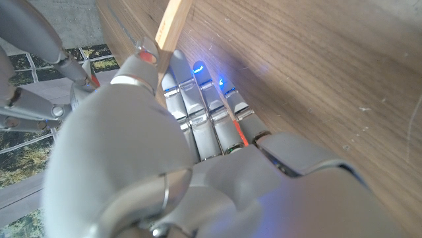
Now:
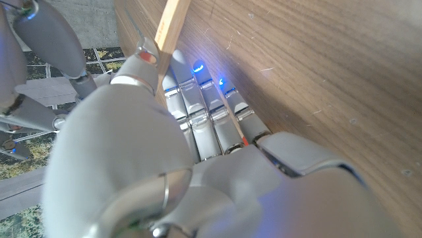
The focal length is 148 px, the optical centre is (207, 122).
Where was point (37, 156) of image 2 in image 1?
[38, 161]
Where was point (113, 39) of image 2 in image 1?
[97, 37]
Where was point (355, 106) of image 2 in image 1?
[311, 98]
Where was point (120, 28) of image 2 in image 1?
[104, 24]
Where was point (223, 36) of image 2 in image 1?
[205, 37]
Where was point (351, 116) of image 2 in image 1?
[308, 106]
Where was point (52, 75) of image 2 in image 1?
[39, 79]
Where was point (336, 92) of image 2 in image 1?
[297, 87]
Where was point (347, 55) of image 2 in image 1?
[302, 57]
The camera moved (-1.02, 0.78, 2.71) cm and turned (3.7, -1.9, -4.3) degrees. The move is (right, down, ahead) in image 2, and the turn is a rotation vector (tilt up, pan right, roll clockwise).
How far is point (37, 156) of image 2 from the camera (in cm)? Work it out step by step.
Match in image 1: (38, 161)
Lens distortion: small
Without the rotation = (38, 161) rotated by (-3.7, 1.9, 4.3) degrees = (44, 157)
Parallax in x = 44 - 37 = 7 px, too small to triangulate
Estimated depth ≈ 43.5 cm
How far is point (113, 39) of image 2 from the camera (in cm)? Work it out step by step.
Match in image 1: (97, 37)
Lens distortion: small, but non-square pixels can throw off triangulation
Estimated depth ≈ 83.6 cm
